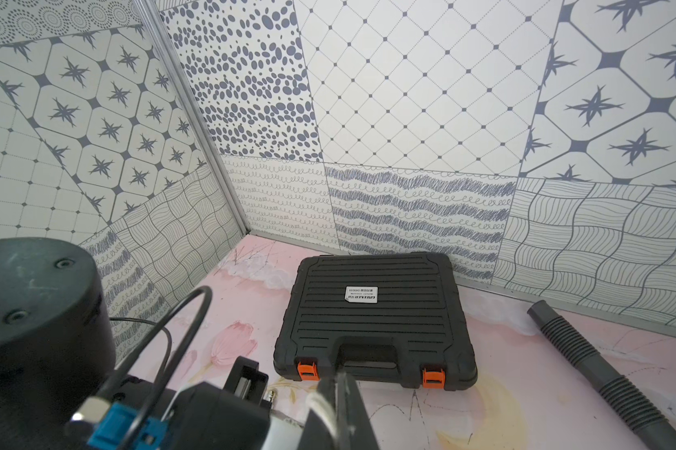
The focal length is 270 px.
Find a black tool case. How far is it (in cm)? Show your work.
Position in the image: (401, 340)
Edge pixels: (285, 312), (465, 322)
Size in the image = sqrt((465 - 285)^2 + (322 - 312)^2) = 180 px
Real size: about 35.9 cm
Distance = focal length * real size / size in the image = 270 * 35.9 / 180 = 53.9 cm
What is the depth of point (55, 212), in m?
0.565
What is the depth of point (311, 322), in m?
0.565
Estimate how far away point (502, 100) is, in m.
0.443
